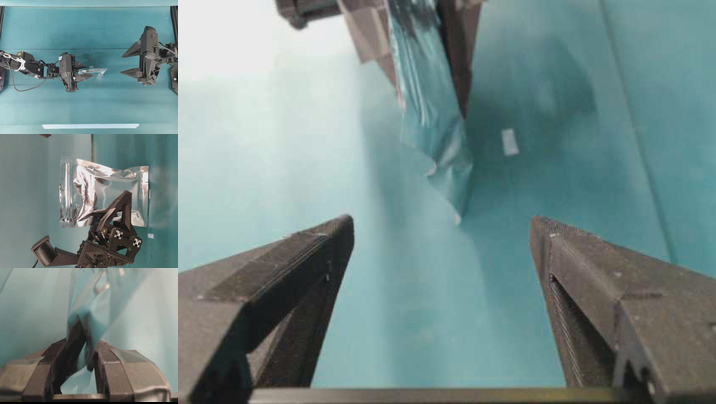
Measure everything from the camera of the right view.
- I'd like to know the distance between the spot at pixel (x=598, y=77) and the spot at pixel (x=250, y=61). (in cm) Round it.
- Approximately 26 centimeters
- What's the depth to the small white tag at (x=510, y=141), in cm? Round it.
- Approximately 38 centimeters
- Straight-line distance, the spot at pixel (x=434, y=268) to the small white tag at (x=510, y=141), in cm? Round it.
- Approximately 10 centimeters
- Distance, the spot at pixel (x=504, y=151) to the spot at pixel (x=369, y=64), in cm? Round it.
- Approximately 12 centimeters
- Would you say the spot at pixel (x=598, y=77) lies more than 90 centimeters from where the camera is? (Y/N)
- N
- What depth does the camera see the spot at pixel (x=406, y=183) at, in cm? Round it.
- Approximately 37 centimeters
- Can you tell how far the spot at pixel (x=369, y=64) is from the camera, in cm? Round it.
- Approximately 40 centimeters
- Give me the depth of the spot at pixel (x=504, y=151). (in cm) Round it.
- Approximately 38 centimeters
